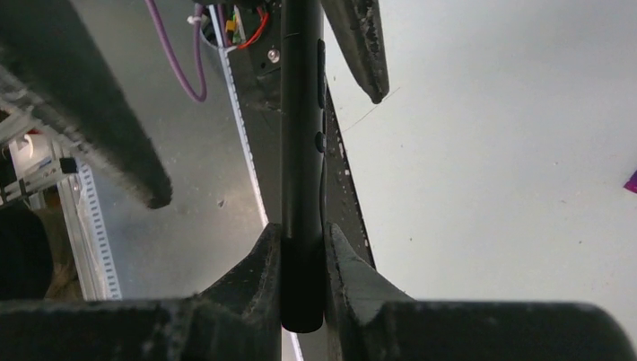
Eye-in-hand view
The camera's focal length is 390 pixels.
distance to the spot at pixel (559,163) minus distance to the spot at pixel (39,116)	246 millimeters
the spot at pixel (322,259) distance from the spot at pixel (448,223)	280 millimeters
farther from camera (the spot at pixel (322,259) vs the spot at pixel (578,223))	The spot at pixel (578,223)
